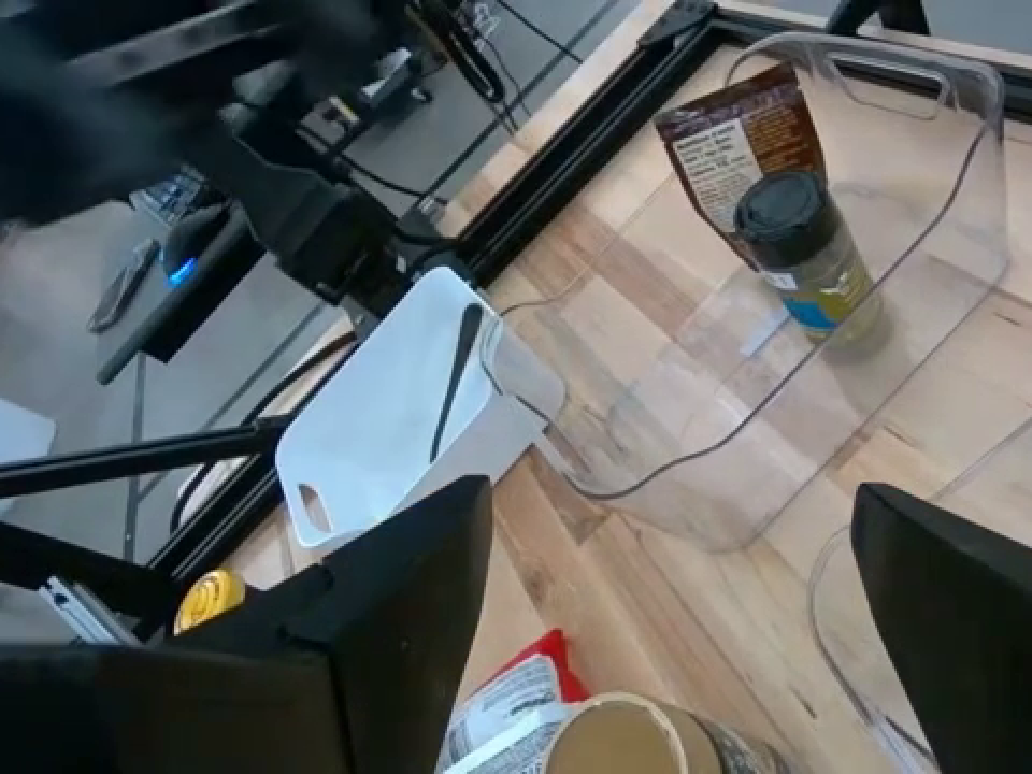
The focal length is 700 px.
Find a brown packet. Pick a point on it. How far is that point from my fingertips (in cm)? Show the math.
Where the fingertips would meet: pixel (678, 509), depth ≈ 10.9 cm
Brown packet: pixel (736, 136), depth ≈ 36.9 cm
Forward = object depth − fingertip depth = 36.9 − 10.9 = 26.0 cm
Right of the fingertips ≈ 5.6 cm
Down from the fingertips ≈ -15.3 cm
Straight-line distance = √(forward² + right² + down²) = √(26.0² + 5.6² + (-15.3)²) = 30.7 cm
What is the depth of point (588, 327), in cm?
52.6
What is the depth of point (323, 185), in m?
0.530
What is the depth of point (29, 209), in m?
0.219
